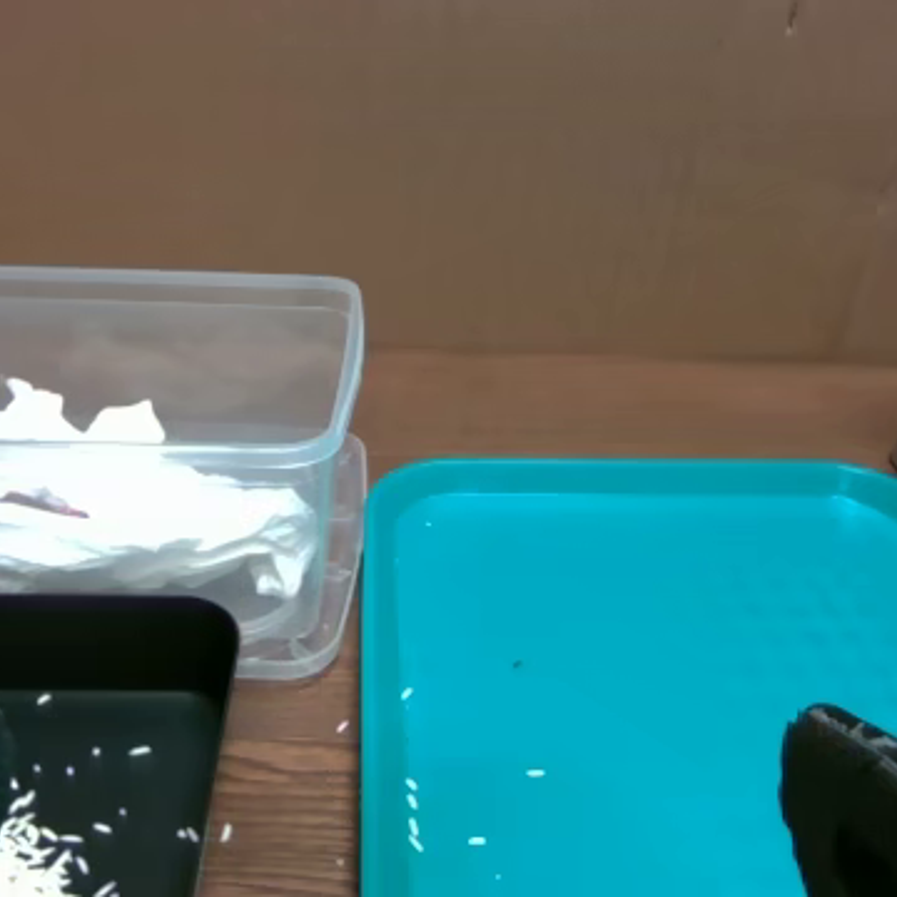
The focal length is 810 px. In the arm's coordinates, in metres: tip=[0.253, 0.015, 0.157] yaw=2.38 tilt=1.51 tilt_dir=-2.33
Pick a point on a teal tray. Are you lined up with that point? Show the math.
Teal tray: pixel (624, 609)
Going straight down, the gripper lands: below the picture
Offset right in the picture ≈ 0.106 m
Offset up in the picture ≈ 0.215 m
Picture right, in the arm's axes = (cos(yaw), sin(yaw)) = (cos(2.38), sin(2.38)) = (-0.724, 0.690)
Picture up, in the arm's axes = (-sin(yaw), cos(yaw)) = (-0.690, -0.724)
Move = offset right × picture right + offset up × picture up = 0.106 × (-0.724, 0.690) + 0.215 × (-0.690, -0.724) = (-0.225, -0.083) m
New position = tip + move = (0.253, 0.015) + (-0.225, -0.083) = (0.028, -0.068) m
Length of the move = √((-0.225)² + (-0.083)²) = 0.240 m
Lined up (within 0.02 m)? 0.240 ≥ 0.02, so no
